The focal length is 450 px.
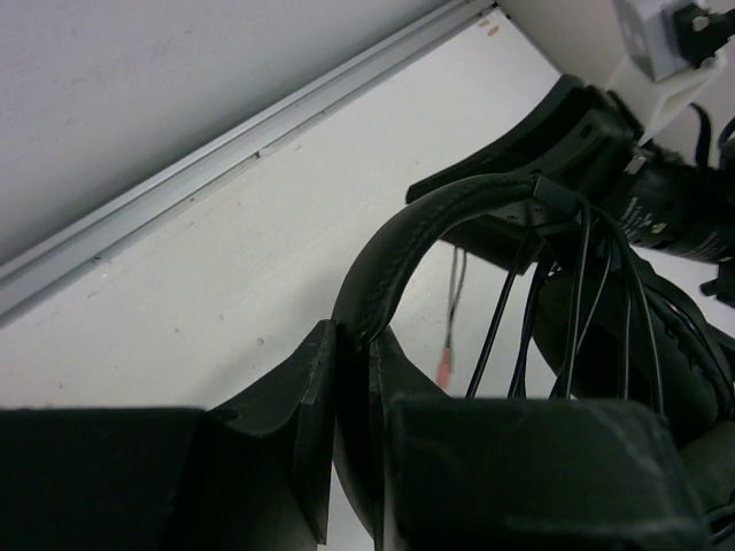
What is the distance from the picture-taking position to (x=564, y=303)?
21.2 cm

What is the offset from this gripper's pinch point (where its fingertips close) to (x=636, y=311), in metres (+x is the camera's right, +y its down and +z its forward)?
(0.114, -0.004, 0.032)

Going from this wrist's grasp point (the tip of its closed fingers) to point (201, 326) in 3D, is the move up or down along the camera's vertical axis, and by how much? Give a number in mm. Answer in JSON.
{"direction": "down", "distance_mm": 29}

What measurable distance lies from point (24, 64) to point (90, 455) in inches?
15.49

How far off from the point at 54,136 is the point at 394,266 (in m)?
0.391

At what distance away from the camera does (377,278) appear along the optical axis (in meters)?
0.126

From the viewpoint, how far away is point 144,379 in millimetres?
420

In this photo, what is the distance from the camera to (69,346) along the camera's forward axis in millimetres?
410

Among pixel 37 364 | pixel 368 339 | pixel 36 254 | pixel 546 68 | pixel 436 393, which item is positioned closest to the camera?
pixel 436 393

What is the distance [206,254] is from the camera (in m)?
0.471

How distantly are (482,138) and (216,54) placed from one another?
14.38 inches

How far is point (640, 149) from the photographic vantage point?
0.225 m

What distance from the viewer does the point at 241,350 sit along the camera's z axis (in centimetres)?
45.3

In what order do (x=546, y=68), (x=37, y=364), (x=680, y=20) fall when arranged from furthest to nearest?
1. (x=546, y=68)
2. (x=37, y=364)
3. (x=680, y=20)

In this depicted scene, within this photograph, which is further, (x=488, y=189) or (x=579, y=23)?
(x=579, y=23)

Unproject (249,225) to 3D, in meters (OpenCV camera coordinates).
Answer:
(-0.133, -0.062, 0.494)

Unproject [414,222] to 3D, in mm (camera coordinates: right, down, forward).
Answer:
(13, -18, 133)

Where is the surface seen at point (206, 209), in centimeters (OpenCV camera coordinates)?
(-17.8, -7.8, 48.5)

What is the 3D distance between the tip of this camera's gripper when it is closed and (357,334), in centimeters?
2.6

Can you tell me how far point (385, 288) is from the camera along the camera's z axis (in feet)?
0.411

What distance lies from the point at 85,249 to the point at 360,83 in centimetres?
40.0

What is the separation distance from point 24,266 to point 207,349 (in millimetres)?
196

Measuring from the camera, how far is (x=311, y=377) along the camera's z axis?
96mm

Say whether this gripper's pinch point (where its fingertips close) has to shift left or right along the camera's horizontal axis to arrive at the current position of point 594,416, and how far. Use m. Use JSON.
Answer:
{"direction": "right", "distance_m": 0.023}

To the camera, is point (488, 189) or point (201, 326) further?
point (201, 326)

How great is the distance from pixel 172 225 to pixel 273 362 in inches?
7.02

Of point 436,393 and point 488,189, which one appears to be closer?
point 436,393
